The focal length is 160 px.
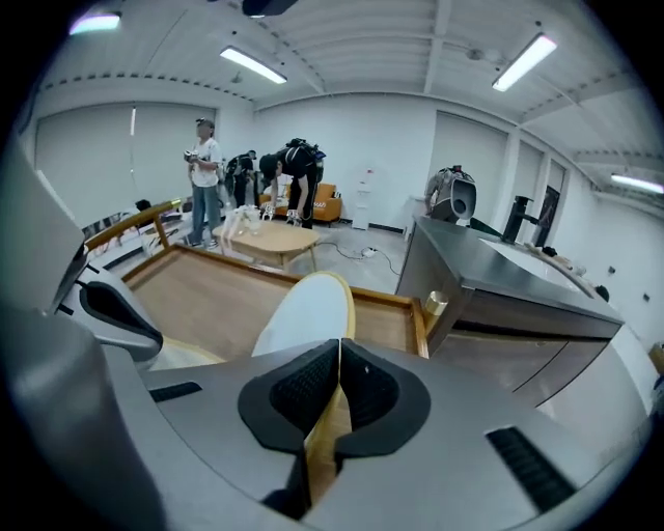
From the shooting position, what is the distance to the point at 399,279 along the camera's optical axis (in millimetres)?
642

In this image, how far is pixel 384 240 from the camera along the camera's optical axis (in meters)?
2.50

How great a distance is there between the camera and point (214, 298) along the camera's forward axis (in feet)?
0.72

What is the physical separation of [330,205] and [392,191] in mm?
1188

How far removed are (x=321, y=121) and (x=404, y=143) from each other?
1657mm

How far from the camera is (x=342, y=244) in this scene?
87.31 inches

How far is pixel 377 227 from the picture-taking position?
306.3 centimetres

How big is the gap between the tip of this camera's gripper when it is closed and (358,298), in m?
0.13

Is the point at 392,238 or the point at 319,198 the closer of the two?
the point at 392,238

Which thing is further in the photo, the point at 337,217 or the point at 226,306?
the point at 337,217

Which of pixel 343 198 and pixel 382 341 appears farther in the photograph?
pixel 343 198

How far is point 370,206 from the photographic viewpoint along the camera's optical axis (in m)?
2.93

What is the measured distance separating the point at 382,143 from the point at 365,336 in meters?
3.21

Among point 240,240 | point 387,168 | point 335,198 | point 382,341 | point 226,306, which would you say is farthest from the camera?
point 335,198

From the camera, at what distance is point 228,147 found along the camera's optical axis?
247.6 centimetres

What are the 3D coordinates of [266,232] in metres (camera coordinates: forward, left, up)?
(1.124, 0.563, 0.253)

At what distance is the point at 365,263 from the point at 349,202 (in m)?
1.80

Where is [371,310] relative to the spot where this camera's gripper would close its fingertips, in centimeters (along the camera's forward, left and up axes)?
(11.2, -5.3, -1.1)

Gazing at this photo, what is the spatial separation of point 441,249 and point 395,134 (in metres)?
3.10

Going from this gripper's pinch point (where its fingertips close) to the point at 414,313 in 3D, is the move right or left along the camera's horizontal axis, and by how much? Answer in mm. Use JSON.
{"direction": "right", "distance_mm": 108}

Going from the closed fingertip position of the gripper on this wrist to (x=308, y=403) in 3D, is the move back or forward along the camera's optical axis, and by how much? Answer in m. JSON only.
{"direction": "back", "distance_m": 0.033}

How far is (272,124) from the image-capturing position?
8.766ft

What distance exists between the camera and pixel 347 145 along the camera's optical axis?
2542 mm

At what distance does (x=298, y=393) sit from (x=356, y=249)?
81.00 inches

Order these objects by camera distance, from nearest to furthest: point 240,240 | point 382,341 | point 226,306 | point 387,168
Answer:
point 382,341 → point 226,306 → point 240,240 → point 387,168

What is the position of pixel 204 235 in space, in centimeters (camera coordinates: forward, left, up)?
(202.8, 214.3, 47.7)

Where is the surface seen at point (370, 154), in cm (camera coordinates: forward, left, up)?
(248.6, -56.7, 204.2)
